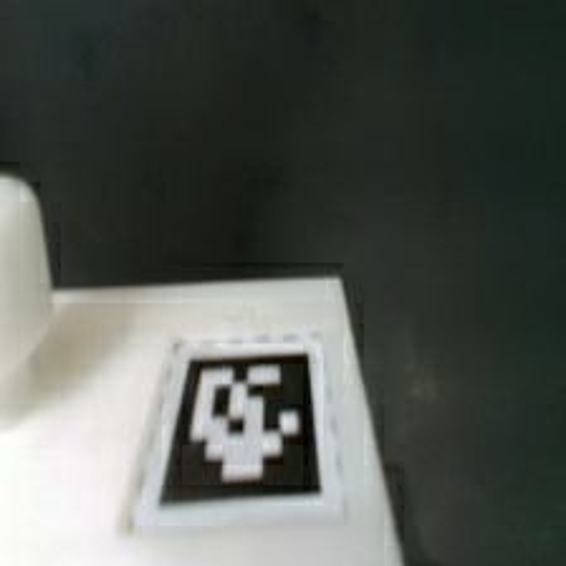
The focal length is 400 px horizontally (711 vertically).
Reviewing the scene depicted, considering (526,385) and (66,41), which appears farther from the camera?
(526,385)

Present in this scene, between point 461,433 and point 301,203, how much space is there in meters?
0.080

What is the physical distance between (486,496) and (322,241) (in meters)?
0.090

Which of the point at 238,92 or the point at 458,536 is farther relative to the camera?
the point at 458,536

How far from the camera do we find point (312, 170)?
12.9 cm

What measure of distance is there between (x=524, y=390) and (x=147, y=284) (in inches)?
5.42

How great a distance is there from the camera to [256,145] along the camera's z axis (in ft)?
0.417

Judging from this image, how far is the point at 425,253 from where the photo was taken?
0.136m

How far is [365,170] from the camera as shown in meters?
0.130

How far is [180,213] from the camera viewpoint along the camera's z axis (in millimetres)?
131

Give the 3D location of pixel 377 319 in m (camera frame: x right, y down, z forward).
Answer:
(0.032, 0.008, 0.141)

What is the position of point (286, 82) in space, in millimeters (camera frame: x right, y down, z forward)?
(0, -34, 123)

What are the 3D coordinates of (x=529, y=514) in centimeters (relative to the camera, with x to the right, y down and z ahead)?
(9.7, 5.3, 16.1)

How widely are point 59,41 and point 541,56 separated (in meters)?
0.147

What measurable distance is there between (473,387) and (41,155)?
15.4 centimetres

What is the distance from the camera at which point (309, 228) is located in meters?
0.133

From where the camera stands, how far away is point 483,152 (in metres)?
0.130

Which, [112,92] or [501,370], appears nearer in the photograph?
[112,92]

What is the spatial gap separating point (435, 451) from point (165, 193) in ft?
0.368

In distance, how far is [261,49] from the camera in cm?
12.1

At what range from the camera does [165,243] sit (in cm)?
13.3
